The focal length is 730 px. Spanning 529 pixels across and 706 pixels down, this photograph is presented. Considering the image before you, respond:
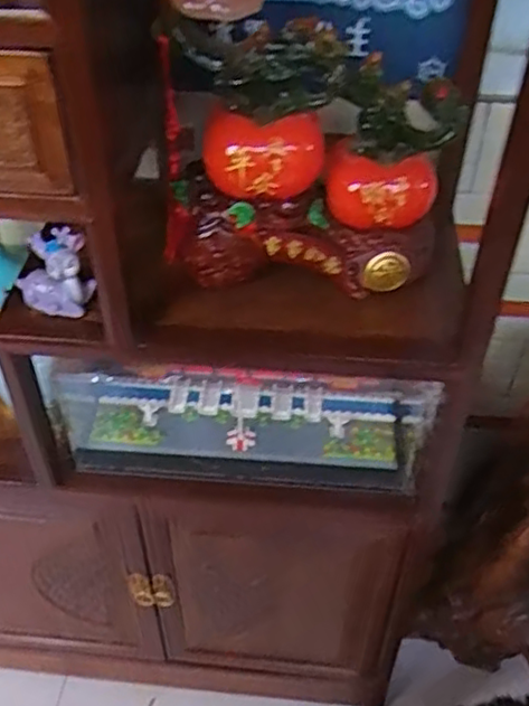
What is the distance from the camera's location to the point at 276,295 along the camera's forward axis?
2.403ft

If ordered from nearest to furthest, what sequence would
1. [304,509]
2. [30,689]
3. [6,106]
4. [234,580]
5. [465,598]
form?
[6,106] < [304,509] < [234,580] < [465,598] < [30,689]

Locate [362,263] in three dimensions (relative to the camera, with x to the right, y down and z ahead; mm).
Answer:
(93, -85, 701)

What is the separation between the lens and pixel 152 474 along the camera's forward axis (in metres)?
0.865

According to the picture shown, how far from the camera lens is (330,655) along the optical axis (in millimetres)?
1105

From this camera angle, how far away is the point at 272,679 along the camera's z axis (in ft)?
3.896

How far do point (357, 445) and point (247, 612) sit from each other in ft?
1.128

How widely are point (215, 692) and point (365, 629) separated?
1.137ft

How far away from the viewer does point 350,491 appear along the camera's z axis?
851 millimetres

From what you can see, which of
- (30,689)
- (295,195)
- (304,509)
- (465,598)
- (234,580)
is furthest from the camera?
(30,689)

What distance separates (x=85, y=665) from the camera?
1.226 meters

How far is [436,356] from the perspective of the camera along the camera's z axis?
666mm

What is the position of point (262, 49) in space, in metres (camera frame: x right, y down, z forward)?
(-0.002, -0.249, 0.605)

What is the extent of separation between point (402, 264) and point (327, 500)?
306 mm

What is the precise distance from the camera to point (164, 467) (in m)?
0.868

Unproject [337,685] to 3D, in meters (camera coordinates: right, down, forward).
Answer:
(0.116, 0.532, 1.173)

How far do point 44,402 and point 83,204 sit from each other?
0.345m

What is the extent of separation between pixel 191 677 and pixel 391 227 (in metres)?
0.876

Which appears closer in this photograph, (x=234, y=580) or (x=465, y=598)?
(x=234, y=580)

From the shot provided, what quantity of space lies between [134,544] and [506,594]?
0.484m

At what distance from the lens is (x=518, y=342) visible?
105.9 centimetres

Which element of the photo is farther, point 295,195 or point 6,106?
point 295,195

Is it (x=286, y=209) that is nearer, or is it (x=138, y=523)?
(x=286, y=209)
